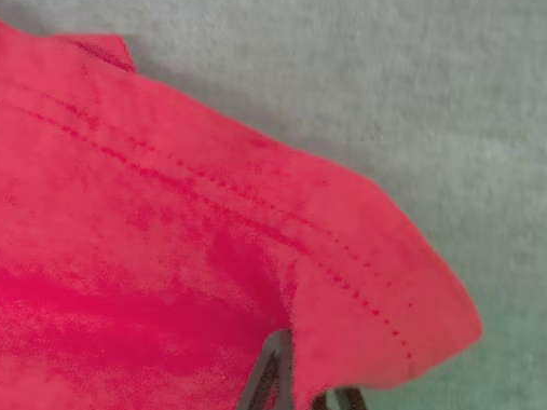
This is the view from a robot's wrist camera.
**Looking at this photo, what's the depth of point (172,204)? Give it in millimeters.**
Maybe 124 mm.

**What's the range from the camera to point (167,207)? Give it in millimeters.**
124 mm, roughly.

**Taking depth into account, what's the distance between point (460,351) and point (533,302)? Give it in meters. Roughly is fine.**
Best guess: 0.02 m.

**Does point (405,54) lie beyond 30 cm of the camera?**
nope

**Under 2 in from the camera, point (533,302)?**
nope

